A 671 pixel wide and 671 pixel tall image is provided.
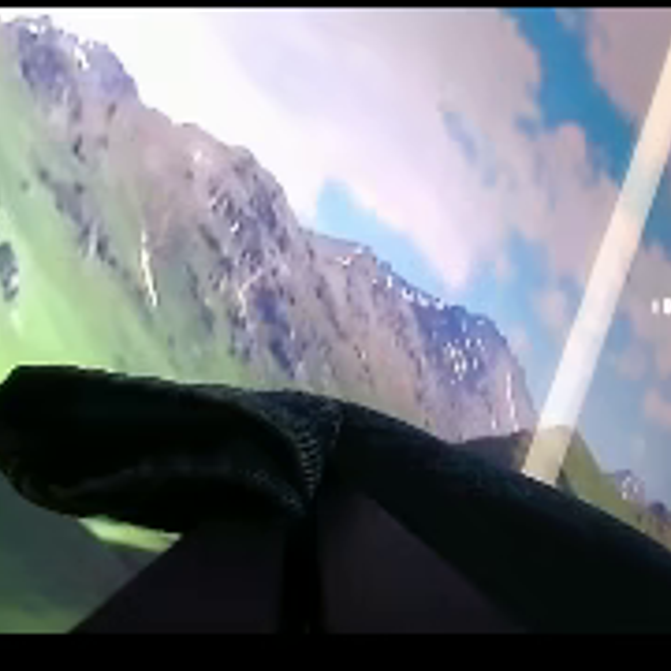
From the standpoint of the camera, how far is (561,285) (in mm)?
508

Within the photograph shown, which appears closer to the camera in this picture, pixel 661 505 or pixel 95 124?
pixel 95 124

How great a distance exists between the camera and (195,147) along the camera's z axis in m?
0.388

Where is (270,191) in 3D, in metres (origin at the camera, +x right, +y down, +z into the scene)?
(-0.030, -0.066, 0.408)

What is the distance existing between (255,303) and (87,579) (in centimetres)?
13.8

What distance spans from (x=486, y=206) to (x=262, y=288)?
0.142m

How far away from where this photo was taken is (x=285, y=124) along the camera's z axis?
1.352ft

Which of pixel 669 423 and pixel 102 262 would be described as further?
pixel 669 423

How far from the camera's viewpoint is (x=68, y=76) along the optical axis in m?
0.358

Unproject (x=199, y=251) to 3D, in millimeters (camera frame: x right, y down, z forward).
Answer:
(-59, -37, 389)

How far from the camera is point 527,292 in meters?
0.494

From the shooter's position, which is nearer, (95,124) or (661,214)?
(95,124)

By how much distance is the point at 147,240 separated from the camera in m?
0.376

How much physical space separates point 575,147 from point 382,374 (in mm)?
183

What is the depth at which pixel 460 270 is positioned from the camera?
46.8 cm

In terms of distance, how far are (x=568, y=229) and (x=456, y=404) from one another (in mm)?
125

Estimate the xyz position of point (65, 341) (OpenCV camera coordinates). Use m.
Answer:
(-0.109, 0.002, 0.357)

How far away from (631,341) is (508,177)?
0.432 feet

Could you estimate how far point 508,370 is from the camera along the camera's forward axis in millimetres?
487

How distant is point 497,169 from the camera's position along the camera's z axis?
0.482 metres

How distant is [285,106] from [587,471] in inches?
10.63
